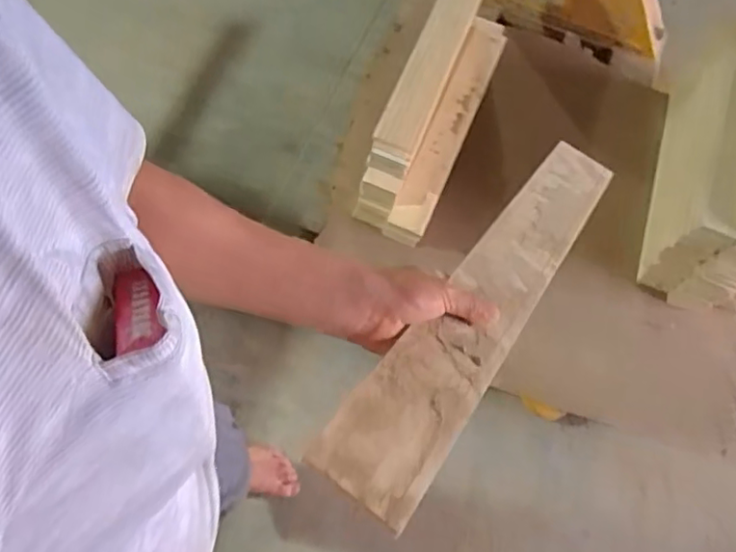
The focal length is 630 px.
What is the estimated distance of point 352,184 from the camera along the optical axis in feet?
5.081

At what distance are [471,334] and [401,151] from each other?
2.517ft

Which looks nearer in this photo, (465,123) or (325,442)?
(325,442)

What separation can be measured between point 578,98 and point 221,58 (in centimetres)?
97.2

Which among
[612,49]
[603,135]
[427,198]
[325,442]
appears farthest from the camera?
[612,49]

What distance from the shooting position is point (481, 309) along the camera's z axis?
0.596 metres

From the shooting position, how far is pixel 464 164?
1.591m

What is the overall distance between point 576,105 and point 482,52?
1.334 ft

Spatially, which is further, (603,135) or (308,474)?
(603,135)

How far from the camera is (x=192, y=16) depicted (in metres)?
1.601

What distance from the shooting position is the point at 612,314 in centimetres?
141.2

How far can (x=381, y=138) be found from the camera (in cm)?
124.7

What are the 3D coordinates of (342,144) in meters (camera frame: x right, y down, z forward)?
(-0.067, -0.342, 1.661)

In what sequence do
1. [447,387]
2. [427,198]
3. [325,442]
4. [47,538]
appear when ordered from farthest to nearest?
[427,198]
[447,387]
[325,442]
[47,538]

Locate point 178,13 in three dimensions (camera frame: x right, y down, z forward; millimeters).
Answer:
(-482, -669, 1612)

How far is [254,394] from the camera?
1.553m

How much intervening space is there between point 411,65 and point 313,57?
539 millimetres

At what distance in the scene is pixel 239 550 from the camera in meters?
1.369

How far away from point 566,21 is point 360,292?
1588 millimetres

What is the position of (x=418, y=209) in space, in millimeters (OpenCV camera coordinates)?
(111, -146, 1403)

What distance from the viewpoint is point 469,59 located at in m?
1.500

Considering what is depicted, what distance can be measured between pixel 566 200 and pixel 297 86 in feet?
4.135

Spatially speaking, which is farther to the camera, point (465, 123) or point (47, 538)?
point (465, 123)
